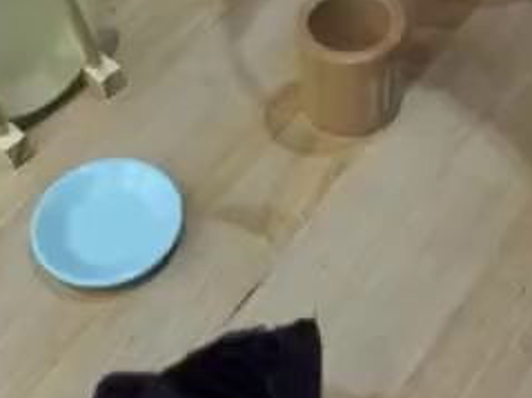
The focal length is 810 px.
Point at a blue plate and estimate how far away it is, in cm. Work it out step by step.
Location: (110, 207)
Endpoints: (32, 223), (181, 223)
Apparent span = 181 − 32 = 149 px
Physical span ≈ 7.8 cm
Depth = focal length × physical span / apparent span = 810 × 7.8 / 149 = 42.4 cm
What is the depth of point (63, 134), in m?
0.47
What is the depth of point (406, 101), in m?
0.47
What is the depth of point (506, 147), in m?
0.45
